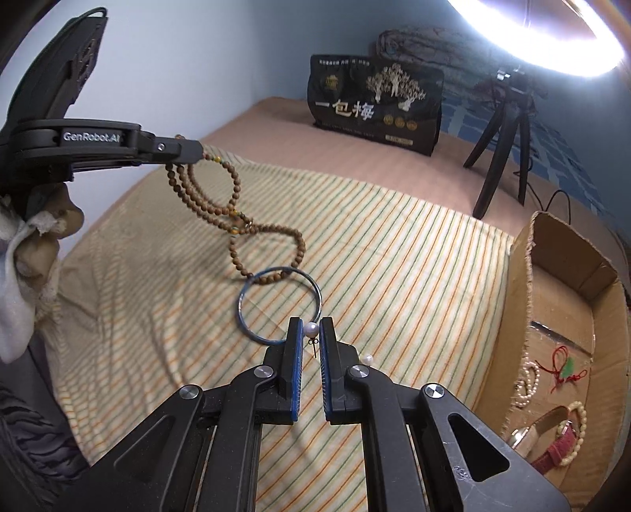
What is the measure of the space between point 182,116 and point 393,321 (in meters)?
0.53

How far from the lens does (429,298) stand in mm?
186

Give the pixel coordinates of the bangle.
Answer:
(280, 305)

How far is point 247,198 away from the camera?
0.944 feet

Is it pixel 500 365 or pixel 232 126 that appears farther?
pixel 232 126

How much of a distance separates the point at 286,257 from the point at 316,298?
5.2cm

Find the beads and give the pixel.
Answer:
(233, 221)

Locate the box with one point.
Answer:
(521, 276)

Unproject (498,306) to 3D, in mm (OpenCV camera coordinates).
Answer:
(170, 40, 169)

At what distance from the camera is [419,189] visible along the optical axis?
0.913 feet

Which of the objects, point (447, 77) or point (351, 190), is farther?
point (447, 77)

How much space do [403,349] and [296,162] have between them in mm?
287

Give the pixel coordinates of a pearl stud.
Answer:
[312, 328]

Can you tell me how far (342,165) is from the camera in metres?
0.32

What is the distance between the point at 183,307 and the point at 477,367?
25.9 cm

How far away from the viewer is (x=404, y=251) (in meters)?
0.22

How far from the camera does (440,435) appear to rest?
0.141 ft

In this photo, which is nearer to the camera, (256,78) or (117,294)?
(117,294)

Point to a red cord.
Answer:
(560, 366)

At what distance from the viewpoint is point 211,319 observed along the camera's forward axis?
0.20m

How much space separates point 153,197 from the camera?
0.32m

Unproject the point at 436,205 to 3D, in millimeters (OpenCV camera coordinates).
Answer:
(147, -66, 251)
